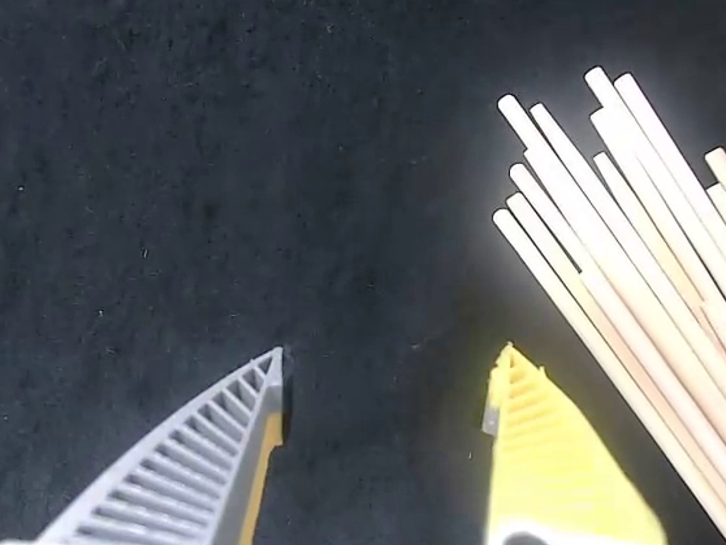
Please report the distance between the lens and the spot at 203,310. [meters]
0.217

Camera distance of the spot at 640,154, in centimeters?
19.9

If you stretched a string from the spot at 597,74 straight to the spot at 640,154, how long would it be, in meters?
0.031

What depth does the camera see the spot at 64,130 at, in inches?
9.1

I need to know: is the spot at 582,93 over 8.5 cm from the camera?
yep

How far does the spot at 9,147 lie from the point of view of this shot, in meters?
0.233

